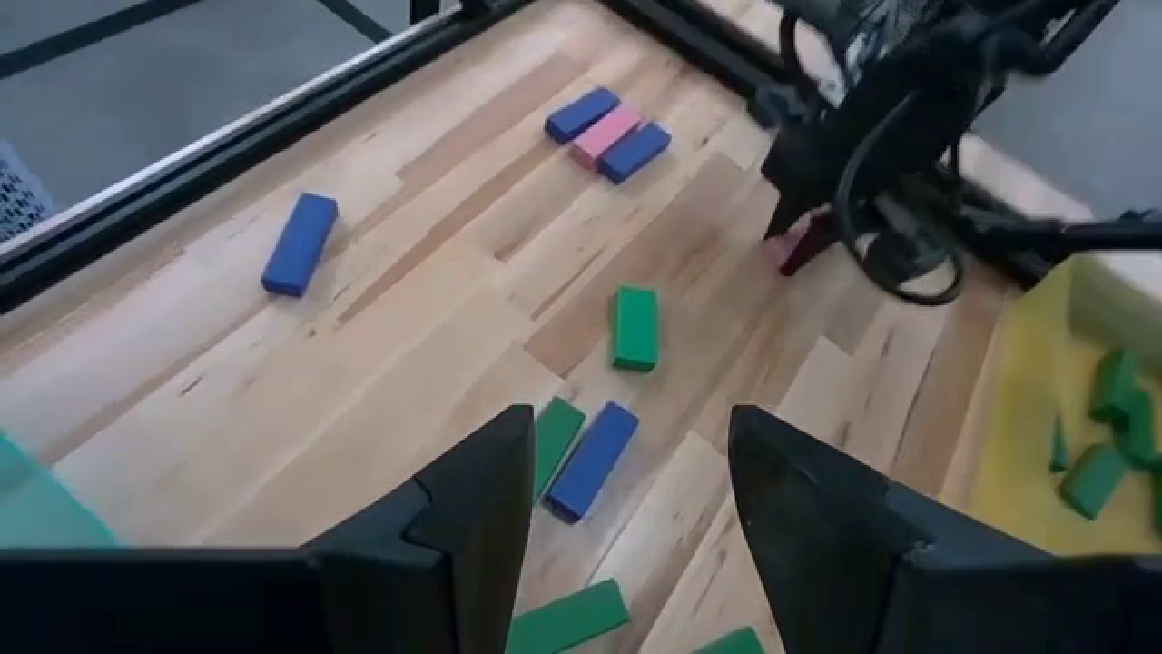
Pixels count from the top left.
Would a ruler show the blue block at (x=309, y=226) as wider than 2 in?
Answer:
no
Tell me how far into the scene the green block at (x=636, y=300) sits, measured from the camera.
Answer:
16.9 in
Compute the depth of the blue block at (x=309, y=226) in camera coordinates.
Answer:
15.6 in
